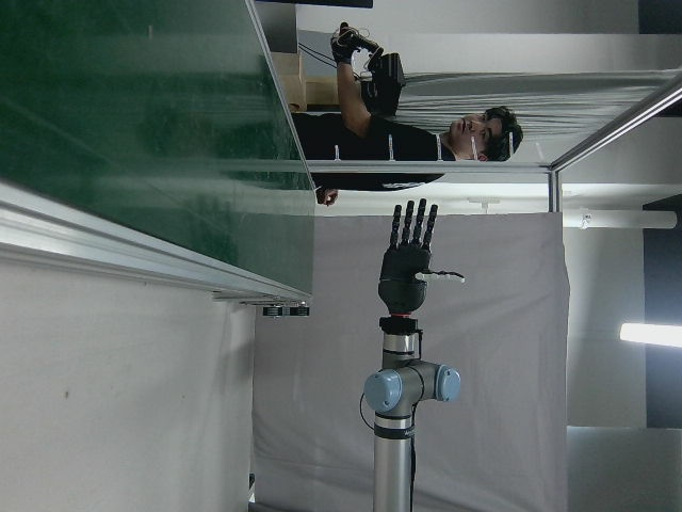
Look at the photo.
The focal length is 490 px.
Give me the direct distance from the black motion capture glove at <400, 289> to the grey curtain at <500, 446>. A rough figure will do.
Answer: The direct distance between the black motion capture glove at <400, 289> and the grey curtain at <500, 446> works out to 0.64 m.
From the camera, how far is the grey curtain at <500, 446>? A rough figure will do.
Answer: The distance from the camera to the grey curtain at <500, 446> is 1.42 m.
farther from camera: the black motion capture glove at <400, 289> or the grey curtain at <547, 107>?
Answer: Depth comparison of the black motion capture glove at <400, 289> and the grey curtain at <547, 107>: the farther is the grey curtain.
